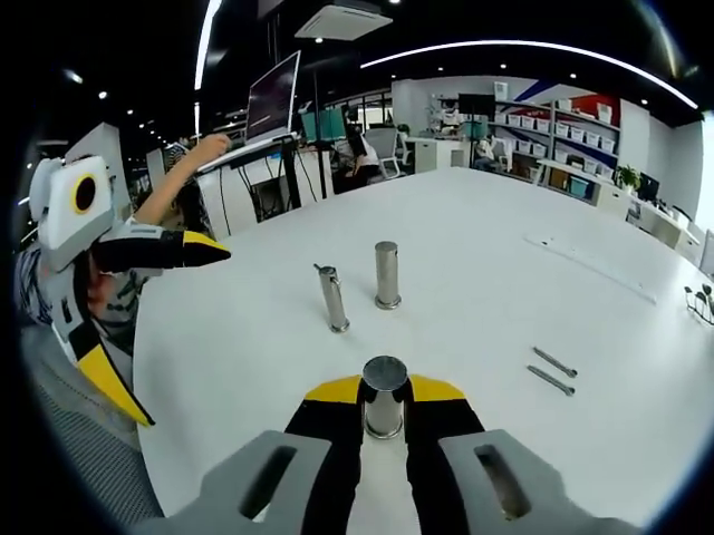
[INFO] the point at (205, 285) camera distance: 0.278 m
[INFO] the point at (310, 274) camera distance: 0.284 m
[INFO] the point at (347, 298) camera distance: 0.244 m
[INFO] the point at (228, 313) camera distance: 0.229 m
[INFO] the point at (471, 80) camera distance: 3.728 m
[INFO] the point at (266, 411) camera distance: 0.139 m
[INFO] the point at (475, 155) depth value: 3.353 m
